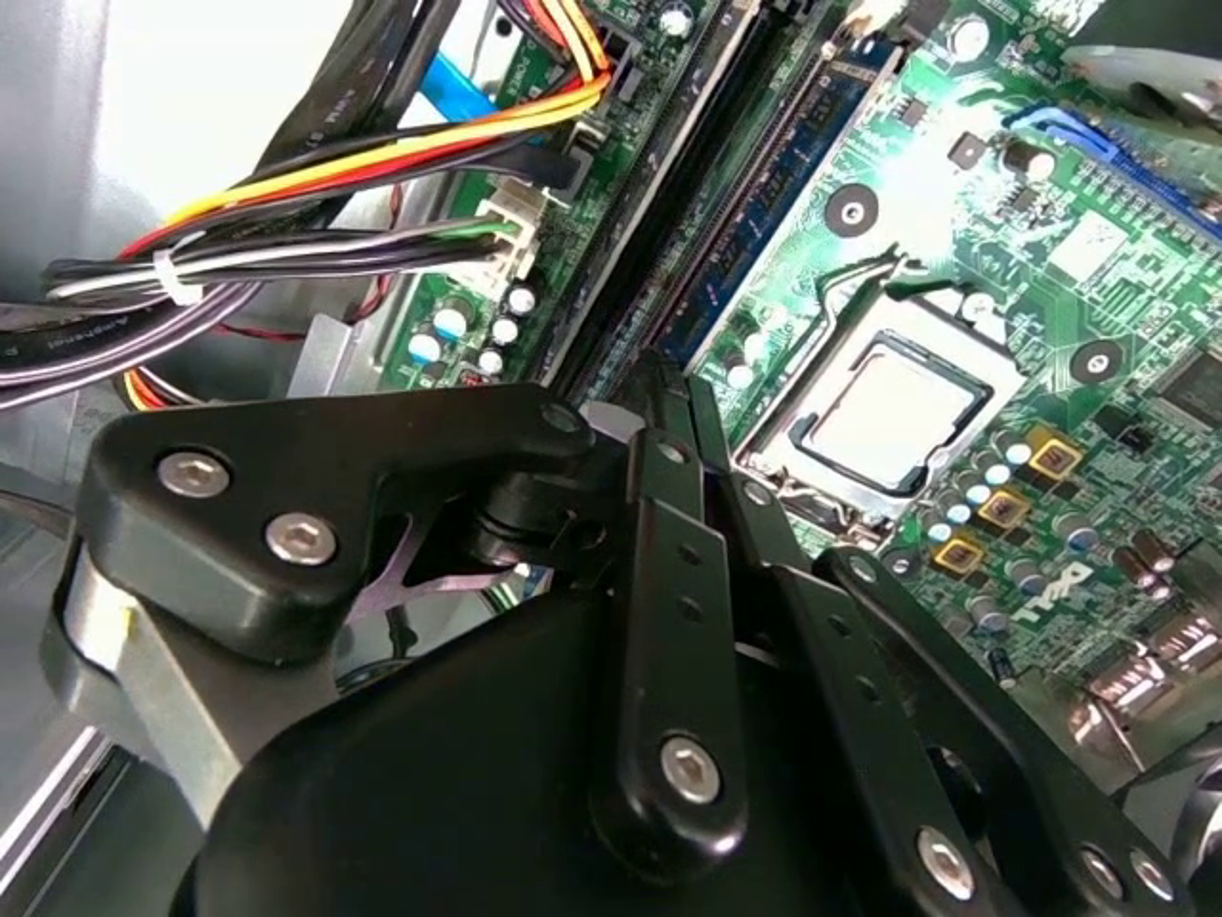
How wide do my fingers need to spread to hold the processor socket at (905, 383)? 0.056 m
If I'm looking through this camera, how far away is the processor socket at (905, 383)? 0.186 m
